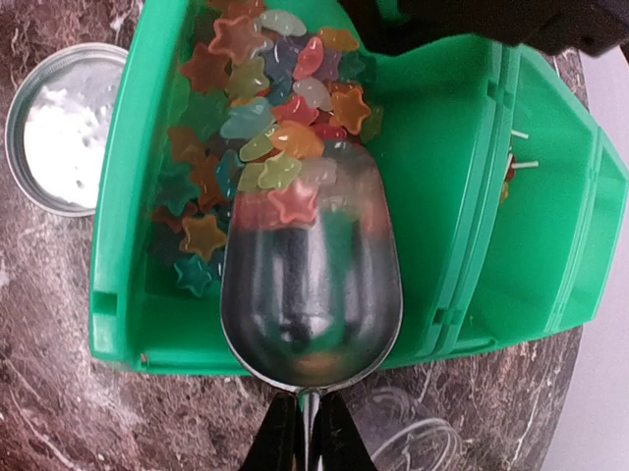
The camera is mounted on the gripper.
How far into the scene is the spot at pixel (56, 404), counting from the camera?
Answer: 0.144 metres.
Let me know whether the spot at pixel (442, 271) is farther from the camera than 0.19 metres. Return a boolean.
Answer: False
Which is at less depth: the spot at pixel (109, 370) or the spot at pixel (502, 438)?
Answer: The spot at pixel (109, 370).
depth from camera for the spot at pixel (261, 268)
Answer: 0.095 metres.
the depth at the spot at pixel (43, 211)?
Answer: 0.135 metres.
Let me know the depth of the spot at pixel (26, 340).
Answer: 0.135 metres.
